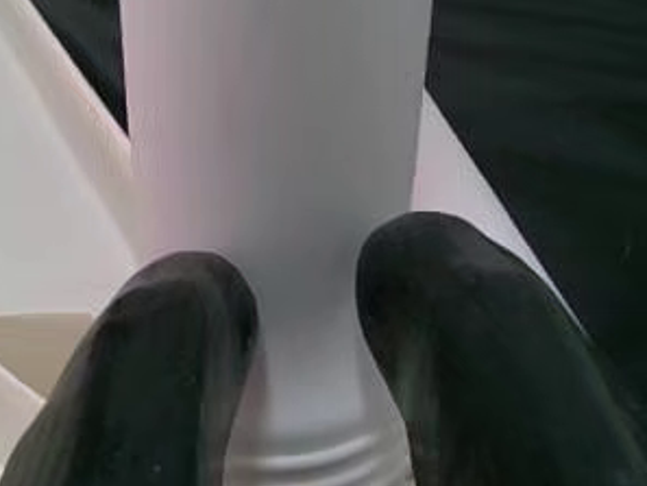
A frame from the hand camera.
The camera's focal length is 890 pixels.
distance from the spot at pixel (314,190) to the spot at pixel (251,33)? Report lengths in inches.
roughly 0.8 inches
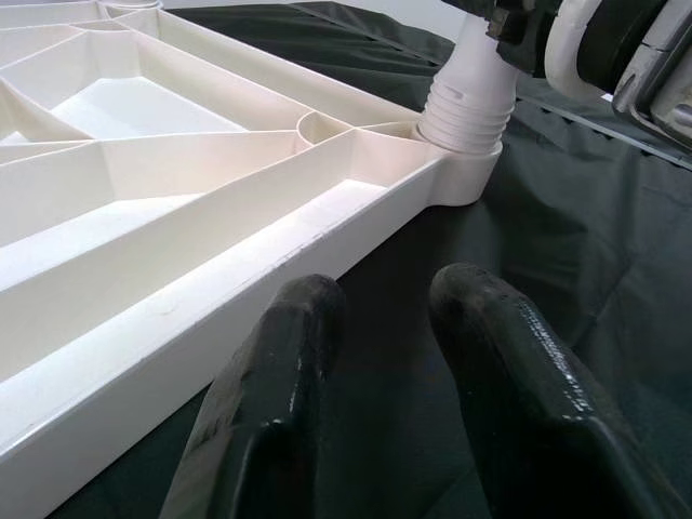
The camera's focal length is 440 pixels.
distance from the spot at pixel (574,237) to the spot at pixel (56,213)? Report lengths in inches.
roughly 10.6 inches
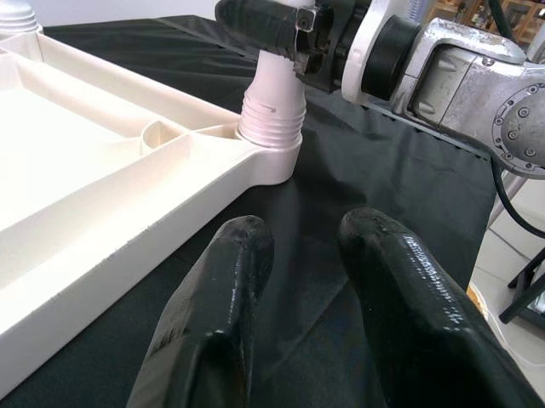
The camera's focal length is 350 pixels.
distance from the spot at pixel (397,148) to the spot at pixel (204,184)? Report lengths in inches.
roughly 9.8 inches
